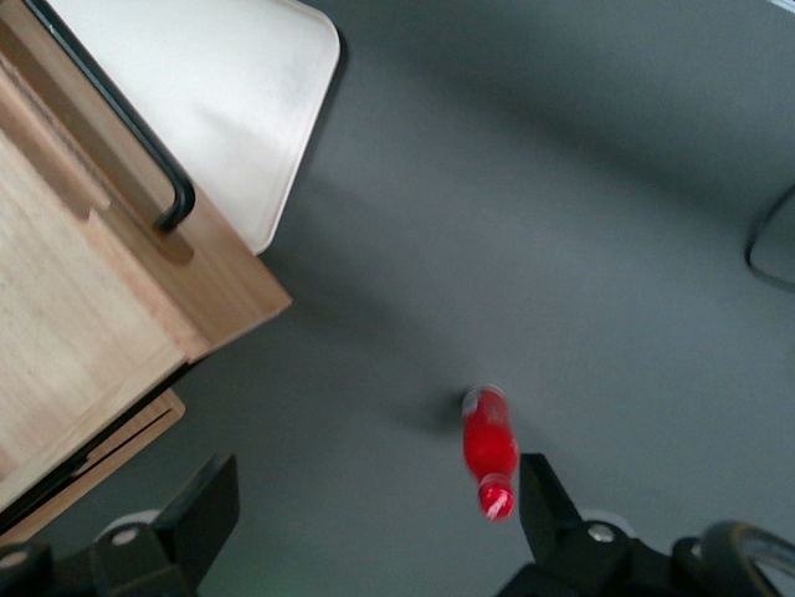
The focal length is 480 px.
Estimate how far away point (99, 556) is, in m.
0.092
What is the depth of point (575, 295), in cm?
52.8
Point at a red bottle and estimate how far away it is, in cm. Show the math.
Position in the image: (488, 450)
Endpoints: (465, 459), (517, 447)
Size in the image = √((517 − 465)² + (459 − 447)²) = 53 px
Physical size ≈ 5.2 cm
Depth = focal length × physical size / size in the image = 480 × 5.2 / 53 = 47.1 cm
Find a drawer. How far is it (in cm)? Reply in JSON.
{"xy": [75, 287], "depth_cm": 35.7}
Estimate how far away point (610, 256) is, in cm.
51.5
